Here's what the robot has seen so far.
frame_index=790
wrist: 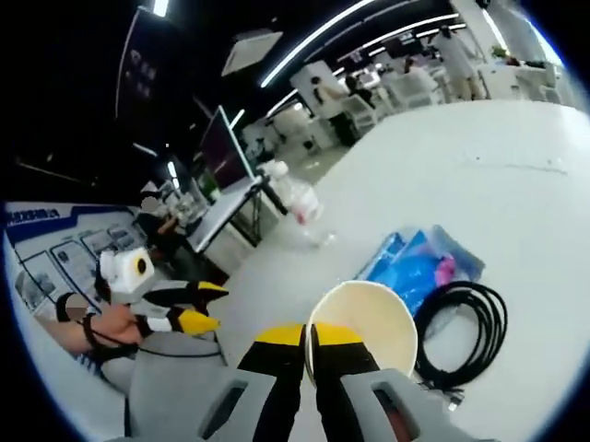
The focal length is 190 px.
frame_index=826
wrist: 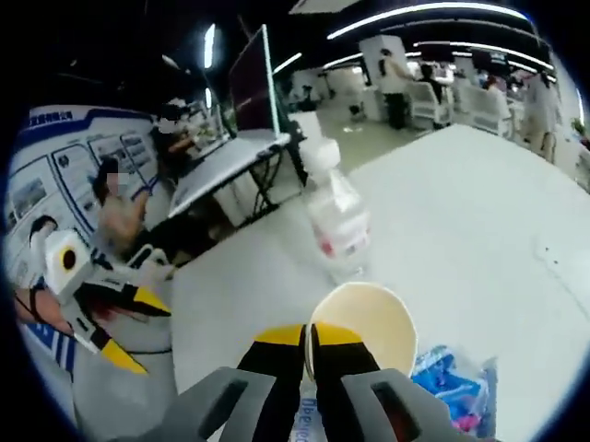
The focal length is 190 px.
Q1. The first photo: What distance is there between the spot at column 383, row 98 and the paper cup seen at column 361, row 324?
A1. Approx. 3.59 m

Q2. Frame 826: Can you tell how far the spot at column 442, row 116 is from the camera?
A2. Approx. 1.83 m

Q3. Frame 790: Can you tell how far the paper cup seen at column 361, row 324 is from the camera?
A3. Approx. 0.10 m

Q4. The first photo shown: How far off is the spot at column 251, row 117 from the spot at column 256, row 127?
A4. Approx. 0.30 m

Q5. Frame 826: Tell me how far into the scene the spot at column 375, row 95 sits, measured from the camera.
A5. Approx. 2.71 m

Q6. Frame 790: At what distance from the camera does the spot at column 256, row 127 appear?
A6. Approx. 4.16 m

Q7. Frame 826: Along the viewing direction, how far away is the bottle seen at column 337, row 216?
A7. Approx. 0.16 m

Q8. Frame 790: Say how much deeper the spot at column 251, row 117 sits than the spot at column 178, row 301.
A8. Approx. 3.78 m

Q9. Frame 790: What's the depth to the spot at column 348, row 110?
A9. Approx. 2.50 m

